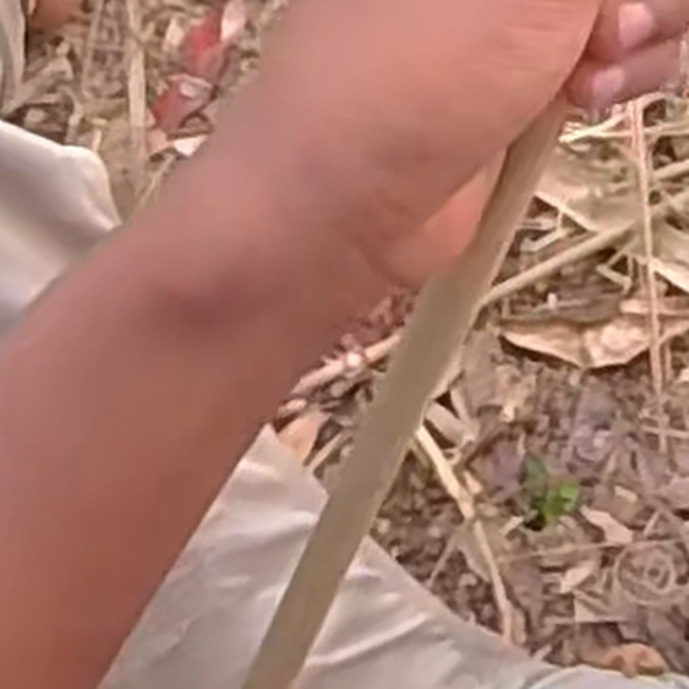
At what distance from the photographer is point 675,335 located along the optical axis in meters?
0.67

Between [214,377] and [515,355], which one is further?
[515,355]

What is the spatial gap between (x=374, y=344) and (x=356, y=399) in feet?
0.10

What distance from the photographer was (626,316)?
0.67 metres

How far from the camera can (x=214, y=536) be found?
0.40 meters

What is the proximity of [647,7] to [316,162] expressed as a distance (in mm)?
79

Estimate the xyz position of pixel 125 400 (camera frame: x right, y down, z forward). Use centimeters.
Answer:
(-4.2, 1.1, 27.0)

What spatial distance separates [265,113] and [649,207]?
45.6 cm

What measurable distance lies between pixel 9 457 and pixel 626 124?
0.47 m

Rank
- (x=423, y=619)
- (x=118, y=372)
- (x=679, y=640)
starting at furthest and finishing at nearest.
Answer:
(x=679, y=640) → (x=423, y=619) → (x=118, y=372)

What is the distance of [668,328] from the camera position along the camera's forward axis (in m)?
0.67

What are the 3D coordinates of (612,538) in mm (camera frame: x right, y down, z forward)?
(129, 94, 658)

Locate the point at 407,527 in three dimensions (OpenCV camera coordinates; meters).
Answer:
(0.032, 0.090, 0.680)

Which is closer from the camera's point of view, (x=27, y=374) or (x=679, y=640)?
(x=27, y=374)

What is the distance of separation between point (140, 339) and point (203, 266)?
0.78 inches

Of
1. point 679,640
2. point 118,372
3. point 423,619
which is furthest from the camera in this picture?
point 679,640

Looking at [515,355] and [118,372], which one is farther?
[515,355]

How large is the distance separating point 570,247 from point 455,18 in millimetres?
464

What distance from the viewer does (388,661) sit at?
1.524 ft

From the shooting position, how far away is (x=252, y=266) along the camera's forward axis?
0.26 meters

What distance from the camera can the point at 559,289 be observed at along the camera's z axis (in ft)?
2.26

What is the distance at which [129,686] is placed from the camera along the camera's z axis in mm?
385

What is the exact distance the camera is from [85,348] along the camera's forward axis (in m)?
0.27
